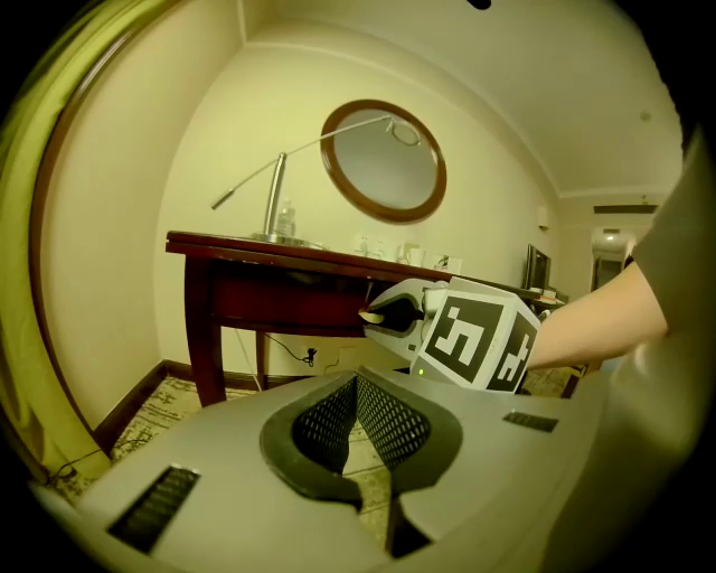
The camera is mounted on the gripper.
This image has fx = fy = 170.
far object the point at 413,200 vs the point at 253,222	The point at 413,200
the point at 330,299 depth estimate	10.0 inches
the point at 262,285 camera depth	8.5 inches
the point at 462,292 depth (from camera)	4.9 inches
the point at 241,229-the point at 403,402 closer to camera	The point at 403,402
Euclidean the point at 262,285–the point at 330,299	4.0 inches
